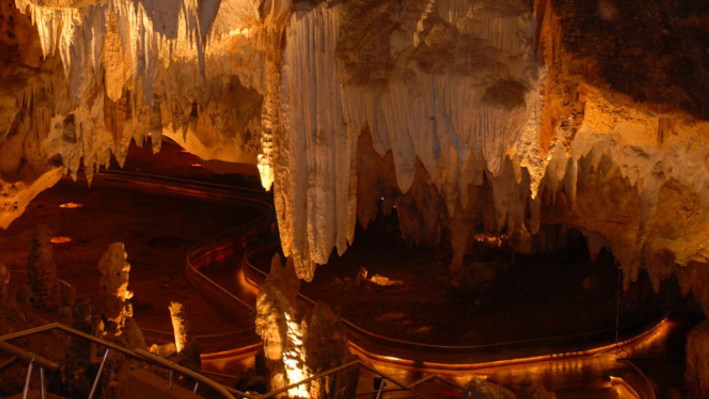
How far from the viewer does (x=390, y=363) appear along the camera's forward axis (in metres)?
11.6

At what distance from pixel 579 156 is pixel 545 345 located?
454 centimetres

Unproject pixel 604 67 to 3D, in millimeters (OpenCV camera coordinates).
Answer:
(1831, -966, 5583)

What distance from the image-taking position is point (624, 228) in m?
10.2

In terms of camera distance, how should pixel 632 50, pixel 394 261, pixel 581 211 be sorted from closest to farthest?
pixel 632 50, pixel 581 211, pixel 394 261

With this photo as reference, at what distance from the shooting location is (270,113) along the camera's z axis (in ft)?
23.0

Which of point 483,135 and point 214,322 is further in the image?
point 214,322

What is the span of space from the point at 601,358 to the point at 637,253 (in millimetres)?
2124

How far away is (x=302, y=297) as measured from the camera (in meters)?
13.8

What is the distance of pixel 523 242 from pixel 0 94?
10.2 meters

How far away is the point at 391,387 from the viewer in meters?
10.2

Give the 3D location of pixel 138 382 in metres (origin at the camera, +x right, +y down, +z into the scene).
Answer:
(-1.29, 1.09, 4.48)

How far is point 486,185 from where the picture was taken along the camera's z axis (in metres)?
12.7

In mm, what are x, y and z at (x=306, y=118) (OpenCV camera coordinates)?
(-395, -667, 6236)

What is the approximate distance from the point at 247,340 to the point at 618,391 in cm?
559

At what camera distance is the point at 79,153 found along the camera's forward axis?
31.9ft

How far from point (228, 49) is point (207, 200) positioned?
13.1 m

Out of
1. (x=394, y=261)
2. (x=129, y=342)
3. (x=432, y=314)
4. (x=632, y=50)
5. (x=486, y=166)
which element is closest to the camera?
(x=632, y=50)

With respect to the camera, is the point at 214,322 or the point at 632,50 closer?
the point at 632,50

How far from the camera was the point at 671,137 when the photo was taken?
663 cm

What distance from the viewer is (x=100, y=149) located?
9.74m

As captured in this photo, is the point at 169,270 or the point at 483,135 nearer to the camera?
the point at 483,135

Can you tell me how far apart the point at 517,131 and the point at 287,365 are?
383 centimetres
